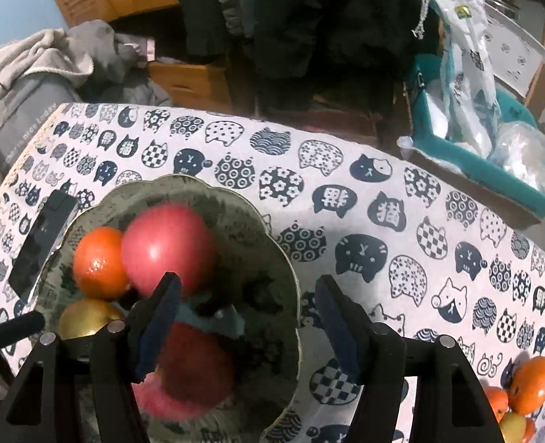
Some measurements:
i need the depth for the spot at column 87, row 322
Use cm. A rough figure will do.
roughly 13 cm
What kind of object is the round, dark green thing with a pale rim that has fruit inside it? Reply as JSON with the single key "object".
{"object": "bowl"}
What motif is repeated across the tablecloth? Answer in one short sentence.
The tablecloth is covered in small cartoon cat shapes with varied patterns such as dots and checks.
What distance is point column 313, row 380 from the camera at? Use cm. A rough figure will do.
roughly 14 cm
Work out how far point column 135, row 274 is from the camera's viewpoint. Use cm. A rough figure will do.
roughly 15 cm
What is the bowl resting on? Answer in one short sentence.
The bowl is resting on a table covered with a white patterned cloth.
